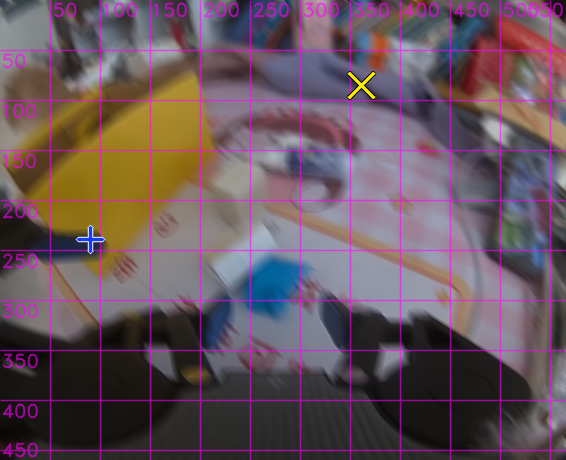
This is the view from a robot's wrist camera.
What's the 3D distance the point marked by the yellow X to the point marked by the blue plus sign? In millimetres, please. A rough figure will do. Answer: 450 mm
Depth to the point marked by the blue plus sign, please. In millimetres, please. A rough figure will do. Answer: 149 mm
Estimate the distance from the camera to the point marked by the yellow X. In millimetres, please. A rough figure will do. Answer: 387 mm
